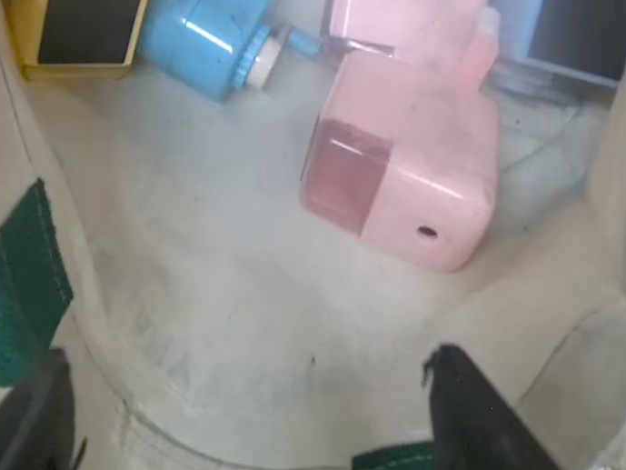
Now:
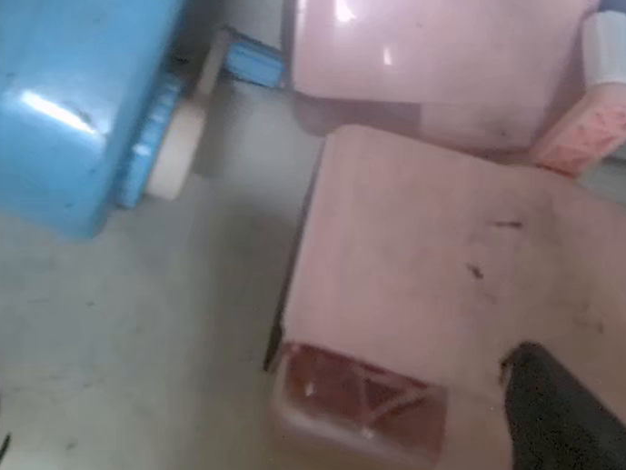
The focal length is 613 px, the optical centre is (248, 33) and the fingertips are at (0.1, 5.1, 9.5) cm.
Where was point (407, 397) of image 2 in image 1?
[375, 144]
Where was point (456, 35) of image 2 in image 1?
[413, 14]
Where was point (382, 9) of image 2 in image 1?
out of view
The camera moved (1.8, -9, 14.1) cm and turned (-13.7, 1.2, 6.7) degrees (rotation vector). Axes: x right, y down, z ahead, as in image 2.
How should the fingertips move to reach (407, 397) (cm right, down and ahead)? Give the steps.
In image 1: (375, 144)
Lens distortion: small
Without the rotation = (375, 144) rotated by (13.7, -1.2, -6.7) degrees = (364, -18)
Shift in y = -18 − 397 = -415 px
Pixels from centre = -18 − 33 = -51 px
Depth = (focal length × move down − pixels from centre × move ahead) ÷ shift = (613 × (-9) − (-51) × 14.1) ÷ (-415) = (-5517 − (-719.1)) ÷ (-415) = -4797.9 ÷ (-415) = 11.6 cm
Right of the camera ≈ 3.0 cm
Down from the camera ≈ 6.4 cm
From the fingertips = (right, down, depth) − fingertips = (3.0, 6.4, 11.6) − (0.1, 5.1, 9.5) = (2.9, 1.3, 2.1) cm
Would the fingertips close on that exact spot? no
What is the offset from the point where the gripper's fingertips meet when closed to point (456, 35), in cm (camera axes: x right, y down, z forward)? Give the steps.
In image 1: (413, 14)
Lens distortion: small
Without the rotation = (413, 14) rotated by (13.7, -1.2, -6.7) degrees = (393, -155)
Shift in y = -155 − 35 = -190 px
Pixels from centre = -155 − 33 = -188 px
Depth = (focal length × move down − pixels from centre × move ahead) ÷ shift = (613 × (-9) − (-188) × 14.1) ÷ (-190) = (-5517 − (-2650.8)) ÷ (-190) = -2866.2 ÷ (-190) = 15.1 cm
Right of the camera = (x − centre x) × depth ÷ focal length = (456 − 248) × 15.1 ÷ 613 = 5.1 cm
Down from the camera = (y − centre y) × depth ÷ focal length = (35 − 33) × 15.1 ÷ 613 = 0.0 cm
From the fingertips = (right, down, depth) − fingertips = (5.1, 0.0, 15.1) − (0.1, 5.1, 9.5) = (5.0, -5.1, 5.6) cm
Would the fingertips close on that exact spot? no
